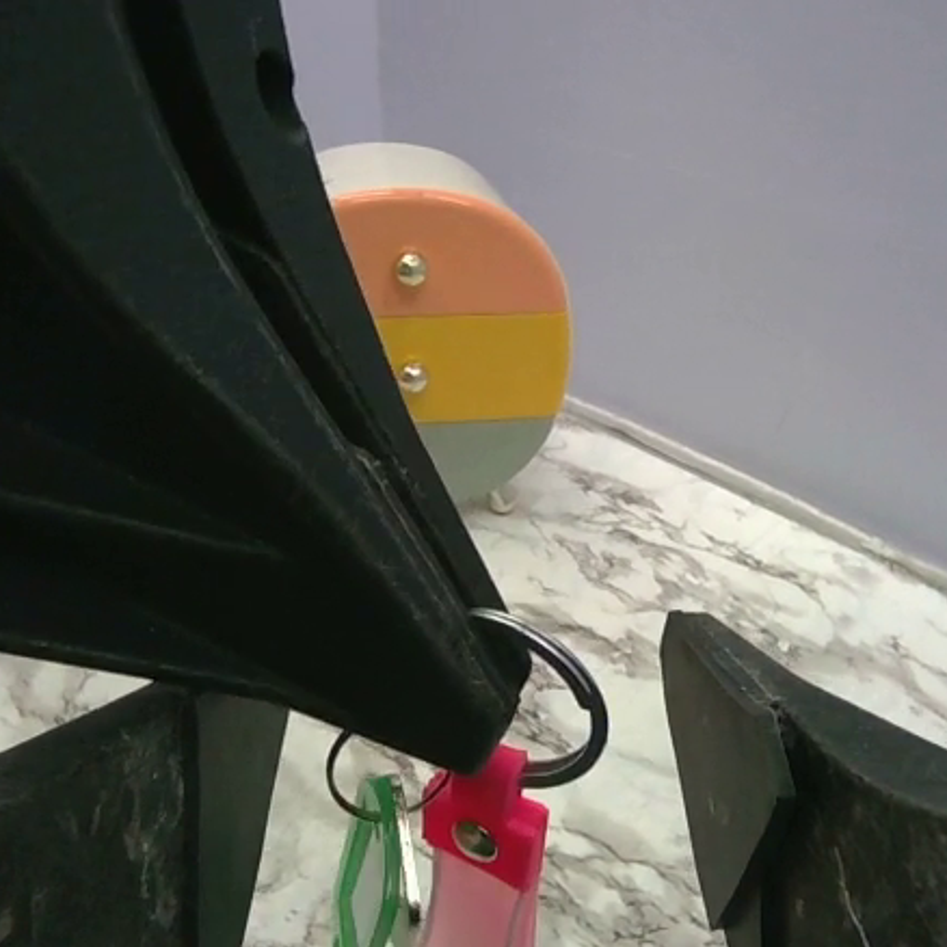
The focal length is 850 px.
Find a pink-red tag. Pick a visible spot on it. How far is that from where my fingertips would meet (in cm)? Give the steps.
Where the fingertips would meet: at (477, 627), depth: about 14.9 cm
Pink-red tag: at (485, 833), depth: about 12.0 cm
Ahead = object depth - fingertip depth = 12.0 - 14.9 = -2.9 cm
Right of the fingertips: about 0.2 cm
Down from the fingertips: about 2.6 cm
Total distance = sqrt(ahead^2 + right^2 + down^2) = sqrt((-2.9)^2 + 0.2^2 + 2.6^2) = 3.9 cm
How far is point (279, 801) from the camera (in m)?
0.46
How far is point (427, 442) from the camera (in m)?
0.62
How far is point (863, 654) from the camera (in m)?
0.58
